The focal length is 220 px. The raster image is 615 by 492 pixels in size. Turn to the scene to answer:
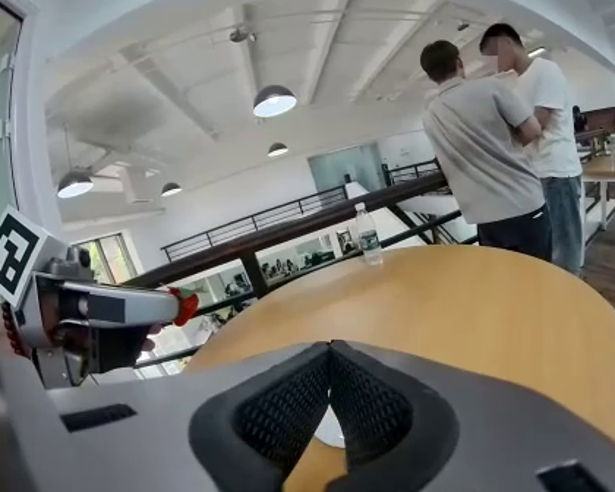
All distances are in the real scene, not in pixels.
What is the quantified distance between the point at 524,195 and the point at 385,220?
12.184 feet

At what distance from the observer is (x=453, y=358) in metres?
0.30

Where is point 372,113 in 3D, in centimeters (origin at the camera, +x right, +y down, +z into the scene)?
(184.7, -390.2, 566.3)

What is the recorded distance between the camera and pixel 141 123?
3.56 metres

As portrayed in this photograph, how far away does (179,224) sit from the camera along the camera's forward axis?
235.50 inches

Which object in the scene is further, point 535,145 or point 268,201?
point 268,201

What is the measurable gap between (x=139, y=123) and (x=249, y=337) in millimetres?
5083

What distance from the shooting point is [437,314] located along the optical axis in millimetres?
420

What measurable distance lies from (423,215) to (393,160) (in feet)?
6.48

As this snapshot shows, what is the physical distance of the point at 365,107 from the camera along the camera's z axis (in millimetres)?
5614

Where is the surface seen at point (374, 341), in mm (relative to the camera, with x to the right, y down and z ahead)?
(133, 200, 426)

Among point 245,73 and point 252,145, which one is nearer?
point 245,73

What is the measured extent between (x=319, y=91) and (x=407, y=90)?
266.3cm

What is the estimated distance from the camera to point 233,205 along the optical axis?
597.1cm

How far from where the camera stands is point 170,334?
4.28 m

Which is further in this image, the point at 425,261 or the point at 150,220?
the point at 150,220

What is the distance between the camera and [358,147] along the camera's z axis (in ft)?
19.28
